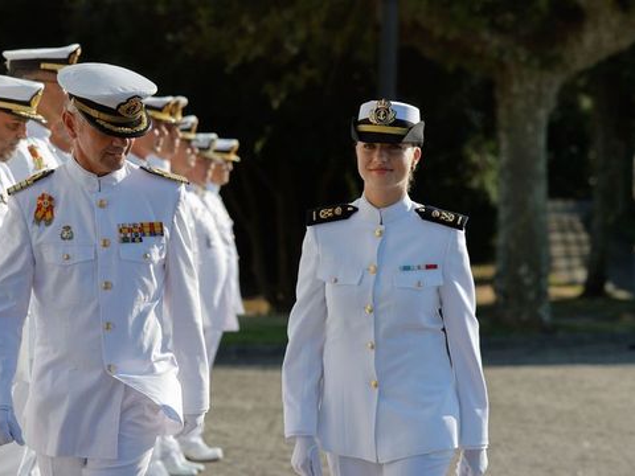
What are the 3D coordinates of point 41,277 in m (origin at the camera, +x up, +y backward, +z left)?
(-0.13, -10.07, 0.91)

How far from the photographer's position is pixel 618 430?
71.4ft

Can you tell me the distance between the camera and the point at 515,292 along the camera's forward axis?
3845cm

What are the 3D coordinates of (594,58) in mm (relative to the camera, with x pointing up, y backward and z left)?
(2191, -37467, -3387)

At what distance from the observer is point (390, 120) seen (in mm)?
10017

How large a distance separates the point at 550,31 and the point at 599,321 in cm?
517

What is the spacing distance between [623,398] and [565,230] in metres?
50.7

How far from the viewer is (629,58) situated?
46.1 m

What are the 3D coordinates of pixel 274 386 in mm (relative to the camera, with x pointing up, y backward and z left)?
(-1294, -26645, 374)

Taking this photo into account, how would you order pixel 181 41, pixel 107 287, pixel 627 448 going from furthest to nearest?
pixel 181 41 → pixel 627 448 → pixel 107 287

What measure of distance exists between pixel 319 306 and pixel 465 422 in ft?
2.11

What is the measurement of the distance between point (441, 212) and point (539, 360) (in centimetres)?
2228

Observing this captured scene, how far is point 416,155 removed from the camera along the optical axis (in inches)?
403

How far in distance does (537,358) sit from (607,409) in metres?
8.64

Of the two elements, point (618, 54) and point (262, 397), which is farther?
point (618, 54)

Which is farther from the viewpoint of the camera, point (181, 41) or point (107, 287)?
point (181, 41)

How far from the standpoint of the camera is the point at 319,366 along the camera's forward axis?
33.0 feet

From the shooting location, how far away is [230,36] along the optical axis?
3851 centimetres

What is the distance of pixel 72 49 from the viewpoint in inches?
638

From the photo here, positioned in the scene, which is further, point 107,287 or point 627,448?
point 627,448

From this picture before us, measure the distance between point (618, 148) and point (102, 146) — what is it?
135 ft

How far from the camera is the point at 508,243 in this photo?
38.8 meters

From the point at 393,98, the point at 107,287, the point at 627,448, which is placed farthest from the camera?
the point at 393,98
